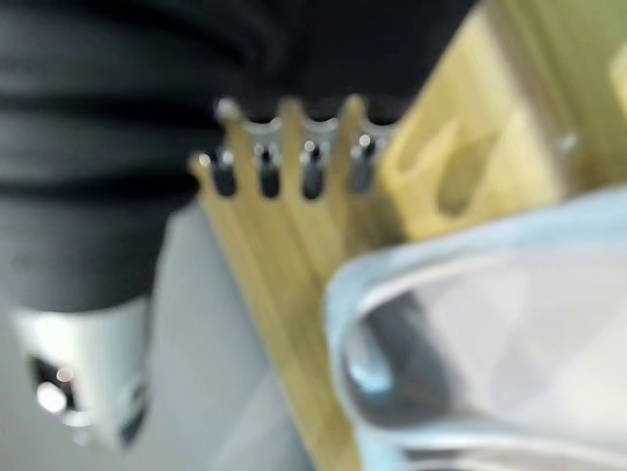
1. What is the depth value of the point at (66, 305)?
7.9 cm from the camera.
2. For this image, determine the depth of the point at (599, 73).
Looks like 15.0 cm.
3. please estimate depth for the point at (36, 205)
Looks like 6.1 cm.
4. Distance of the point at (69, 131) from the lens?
The point at (69, 131) sits about 5.4 cm away.
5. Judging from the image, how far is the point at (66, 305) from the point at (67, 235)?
Just about 2.3 cm.
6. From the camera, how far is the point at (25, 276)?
7.0 cm.
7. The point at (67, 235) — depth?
Roughly 6.6 cm.
